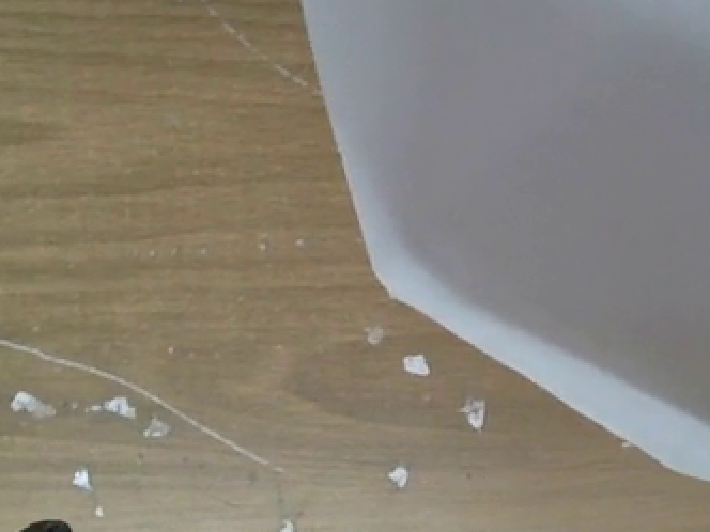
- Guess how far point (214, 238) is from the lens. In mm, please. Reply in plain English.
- That's 230 mm.
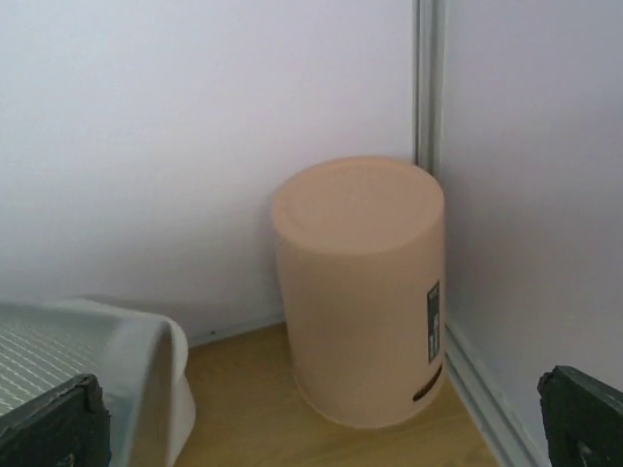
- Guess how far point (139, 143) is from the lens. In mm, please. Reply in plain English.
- That's 554 mm.
